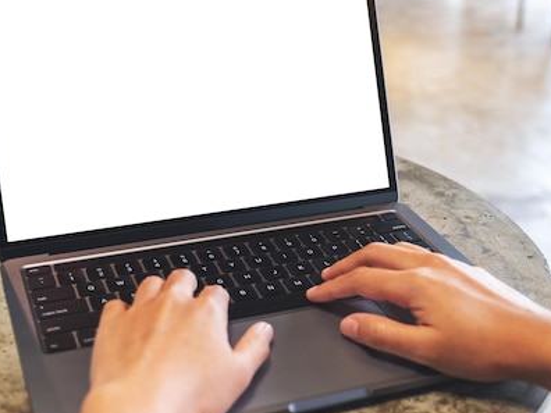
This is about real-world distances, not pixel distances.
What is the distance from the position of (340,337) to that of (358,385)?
59 mm

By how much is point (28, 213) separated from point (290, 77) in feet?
1.00

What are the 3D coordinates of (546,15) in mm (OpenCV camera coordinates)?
(1607, -1132, 4967)

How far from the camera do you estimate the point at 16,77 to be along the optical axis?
31.7 inches

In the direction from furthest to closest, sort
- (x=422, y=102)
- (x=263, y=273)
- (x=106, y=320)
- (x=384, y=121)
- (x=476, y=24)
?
(x=476, y=24) → (x=422, y=102) → (x=384, y=121) → (x=263, y=273) → (x=106, y=320)

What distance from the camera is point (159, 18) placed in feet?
2.79

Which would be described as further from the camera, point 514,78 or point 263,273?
point 514,78

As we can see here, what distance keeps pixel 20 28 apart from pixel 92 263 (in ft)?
0.77

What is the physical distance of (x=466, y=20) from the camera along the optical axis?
16.1 ft

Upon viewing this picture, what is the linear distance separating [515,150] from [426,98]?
676mm

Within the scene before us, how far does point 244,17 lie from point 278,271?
0.92 ft

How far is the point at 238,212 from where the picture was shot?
87 cm

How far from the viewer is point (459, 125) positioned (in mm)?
3262

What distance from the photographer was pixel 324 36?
91 centimetres

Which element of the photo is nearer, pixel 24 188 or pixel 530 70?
pixel 24 188

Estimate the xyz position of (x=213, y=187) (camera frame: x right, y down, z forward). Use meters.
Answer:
(-0.06, -0.02, 0.87)

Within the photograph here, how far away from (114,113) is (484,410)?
0.45 meters

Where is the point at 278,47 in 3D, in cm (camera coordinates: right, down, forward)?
(0, -17, 89)

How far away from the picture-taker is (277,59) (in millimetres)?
895

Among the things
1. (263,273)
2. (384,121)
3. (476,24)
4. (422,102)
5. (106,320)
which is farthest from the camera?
(476,24)

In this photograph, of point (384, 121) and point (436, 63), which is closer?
point (384, 121)

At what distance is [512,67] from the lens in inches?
158

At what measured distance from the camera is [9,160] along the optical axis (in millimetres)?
805
